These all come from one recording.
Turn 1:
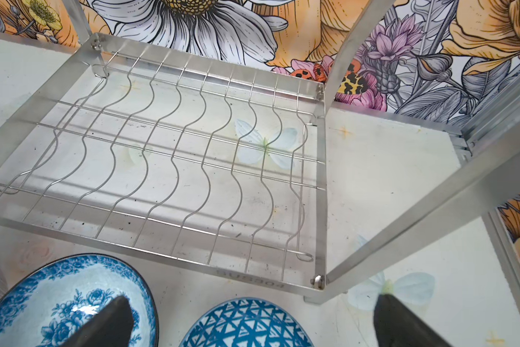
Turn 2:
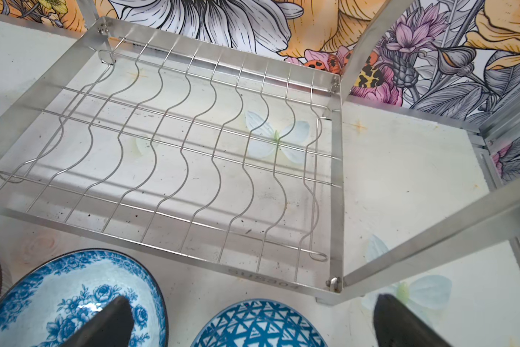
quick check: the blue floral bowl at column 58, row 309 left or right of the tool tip left
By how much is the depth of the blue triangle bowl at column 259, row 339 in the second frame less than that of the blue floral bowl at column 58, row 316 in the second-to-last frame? 2.9 cm
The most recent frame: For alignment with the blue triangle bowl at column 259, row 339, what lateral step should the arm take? right: 0.6 cm
